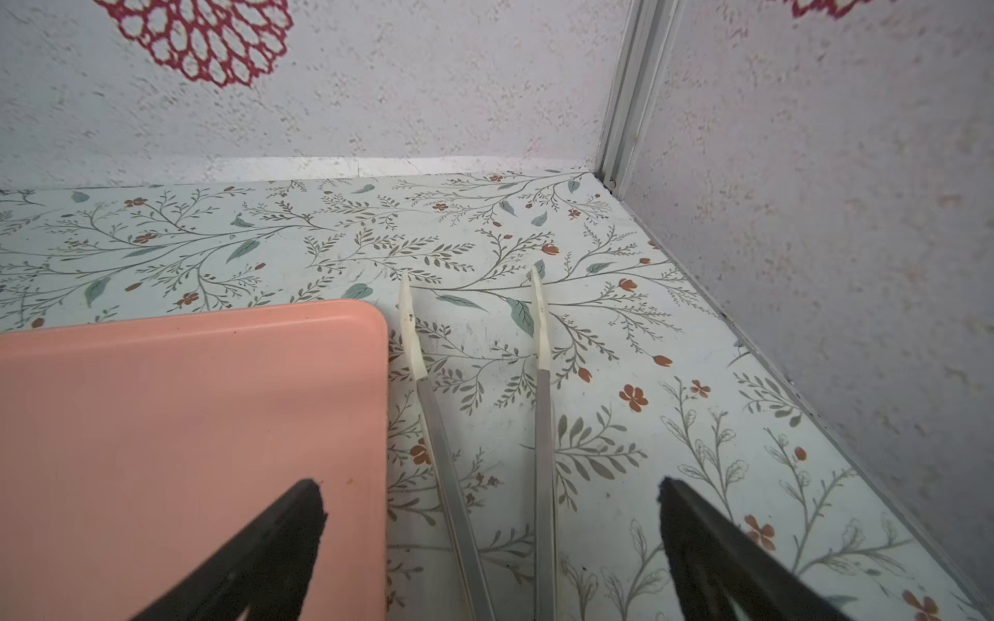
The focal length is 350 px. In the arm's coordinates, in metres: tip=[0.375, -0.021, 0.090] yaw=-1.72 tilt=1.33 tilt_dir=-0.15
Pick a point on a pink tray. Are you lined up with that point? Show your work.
Pink tray: pixel (167, 421)
Spot straight below the gripper: (486, 583)
Offset right in the image: about -0.168 m
Offset up in the image: about 0.064 m
Image right, in the arm's axes = (cos(yaw), sin(yaw)) = (cos(-1.72), sin(-1.72)) = (-0.149, -0.989)
Image up, in the arm's axes = (-sin(yaw), cos(yaw)) = (0.989, -0.149)
Move = offset right * image right + offset up * image up = -0.168 * (-0.149, -0.989) + 0.064 * (0.989, -0.149) = (0.088, 0.157) m
Goal = tip + move = (0.375, -0.021) + (0.088, 0.157) = (0.463, 0.136) m
Distance to move = sqrt(0.088^2 + 0.157^2) = 0.180 m
Lined up (within 0.02 m)? 0.180 >= 0.02, so no
